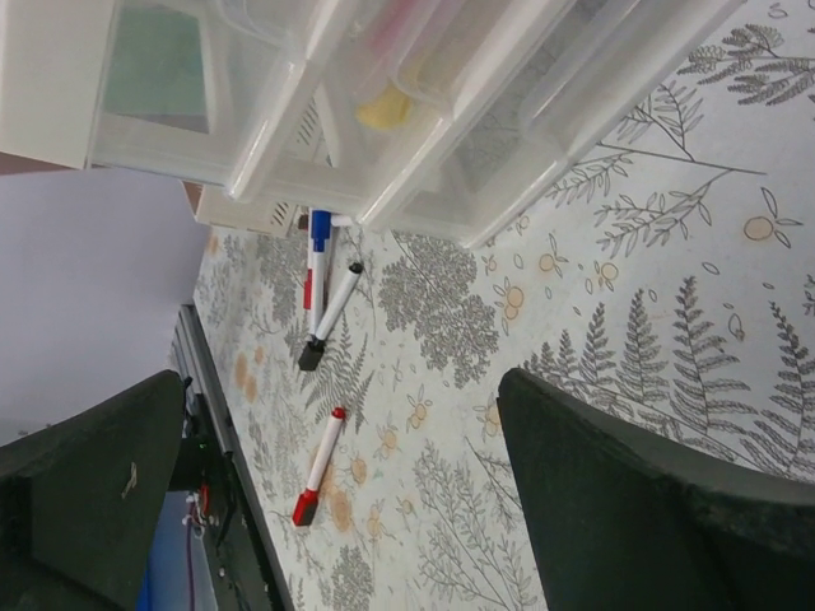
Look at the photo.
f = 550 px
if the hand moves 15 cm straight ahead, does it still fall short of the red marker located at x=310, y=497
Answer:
no
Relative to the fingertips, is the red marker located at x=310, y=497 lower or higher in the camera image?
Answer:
lower
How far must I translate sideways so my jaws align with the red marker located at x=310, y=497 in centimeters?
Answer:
2.6 cm left
